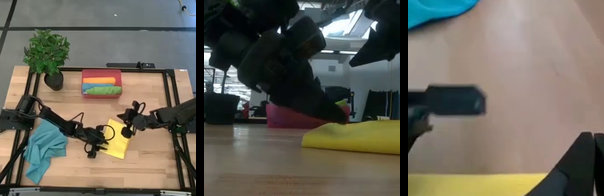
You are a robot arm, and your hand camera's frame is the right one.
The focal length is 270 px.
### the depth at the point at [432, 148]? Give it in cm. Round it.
It's about 28 centimeters away.

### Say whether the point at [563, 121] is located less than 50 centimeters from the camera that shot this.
Yes

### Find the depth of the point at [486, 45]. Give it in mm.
About 356 millimeters.

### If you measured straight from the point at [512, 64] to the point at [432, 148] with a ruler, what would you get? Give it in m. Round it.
Estimated: 0.13 meters.

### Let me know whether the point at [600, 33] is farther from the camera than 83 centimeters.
No

